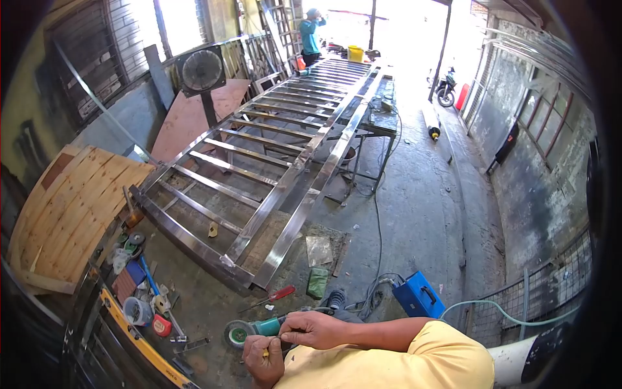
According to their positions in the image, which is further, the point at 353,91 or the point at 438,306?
the point at 353,91

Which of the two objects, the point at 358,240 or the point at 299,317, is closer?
the point at 299,317

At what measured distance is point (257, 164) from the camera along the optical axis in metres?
2.002

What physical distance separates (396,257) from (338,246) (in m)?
0.946

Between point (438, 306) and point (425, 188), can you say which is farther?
point (425, 188)

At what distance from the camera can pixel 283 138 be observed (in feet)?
6.409

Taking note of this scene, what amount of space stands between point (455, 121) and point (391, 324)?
3.981 metres

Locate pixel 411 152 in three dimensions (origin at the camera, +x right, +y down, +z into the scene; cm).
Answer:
(136.7, -41.8, 215.0)

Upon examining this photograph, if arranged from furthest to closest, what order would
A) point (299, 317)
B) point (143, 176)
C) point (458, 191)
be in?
point (458, 191), point (143, 176), point (299, 317)

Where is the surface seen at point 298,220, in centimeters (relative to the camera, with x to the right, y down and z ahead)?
(-0.4, 12.0, 69.7)

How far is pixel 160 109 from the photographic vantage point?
1497 mm

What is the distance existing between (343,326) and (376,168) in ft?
6.173

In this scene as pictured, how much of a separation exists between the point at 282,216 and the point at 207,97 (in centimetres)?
130.8

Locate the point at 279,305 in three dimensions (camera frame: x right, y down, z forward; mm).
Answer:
(-67, 395, 579)

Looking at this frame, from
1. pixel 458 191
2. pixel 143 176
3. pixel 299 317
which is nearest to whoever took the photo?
pixel 299 317

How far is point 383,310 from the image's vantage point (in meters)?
1.097

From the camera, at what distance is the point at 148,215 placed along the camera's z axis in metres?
0.791

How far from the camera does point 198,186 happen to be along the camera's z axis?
35.54 inches

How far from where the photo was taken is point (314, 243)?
725mm

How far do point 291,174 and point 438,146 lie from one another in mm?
2532

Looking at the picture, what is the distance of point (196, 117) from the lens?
5.943 ft

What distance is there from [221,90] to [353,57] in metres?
1.750

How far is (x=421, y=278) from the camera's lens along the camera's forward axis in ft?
3.330
